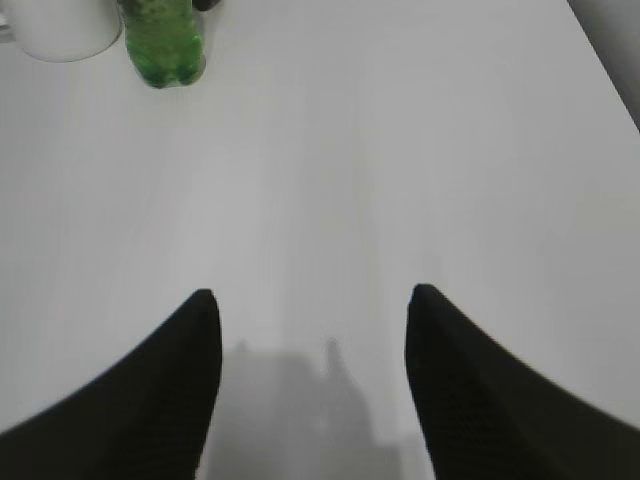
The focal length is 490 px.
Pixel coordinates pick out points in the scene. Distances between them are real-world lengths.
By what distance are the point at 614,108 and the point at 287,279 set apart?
0.321 m

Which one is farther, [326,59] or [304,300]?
[326,59]

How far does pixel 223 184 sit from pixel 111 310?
0.365 ft

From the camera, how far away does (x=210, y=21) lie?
45.8 cm

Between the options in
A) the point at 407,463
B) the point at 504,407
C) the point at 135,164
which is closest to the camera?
the point at 504,407

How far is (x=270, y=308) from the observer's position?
0.964 feet

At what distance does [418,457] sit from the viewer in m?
0.252

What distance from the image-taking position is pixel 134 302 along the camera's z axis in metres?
0.291

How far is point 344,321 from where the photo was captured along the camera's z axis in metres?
0.292

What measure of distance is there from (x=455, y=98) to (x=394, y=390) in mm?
254

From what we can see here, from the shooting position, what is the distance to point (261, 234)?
0.324 meters

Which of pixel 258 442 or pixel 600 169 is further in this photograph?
pixel 600 169

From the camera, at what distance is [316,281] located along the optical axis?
306 mm

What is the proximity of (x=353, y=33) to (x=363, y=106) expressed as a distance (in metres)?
0.100

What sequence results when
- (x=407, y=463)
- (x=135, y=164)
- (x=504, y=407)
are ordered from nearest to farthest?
(x=504, y=407)
(x=407, y=463)
(x=135, y=164)

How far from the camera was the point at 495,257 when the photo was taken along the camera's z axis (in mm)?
325

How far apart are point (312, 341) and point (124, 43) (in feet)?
1.038

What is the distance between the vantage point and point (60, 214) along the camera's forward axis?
0.323 meters

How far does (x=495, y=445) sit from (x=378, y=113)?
0.348m

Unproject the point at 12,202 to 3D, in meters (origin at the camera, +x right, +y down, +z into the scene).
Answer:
(-0.204, -0.013, 0.326)

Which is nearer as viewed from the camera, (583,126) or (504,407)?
(504,407)

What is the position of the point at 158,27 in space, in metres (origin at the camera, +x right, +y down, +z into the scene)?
(-0.122, -0.145, 0.369)

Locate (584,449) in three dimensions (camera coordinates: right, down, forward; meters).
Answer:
(0.033, 0.029, 0.063)
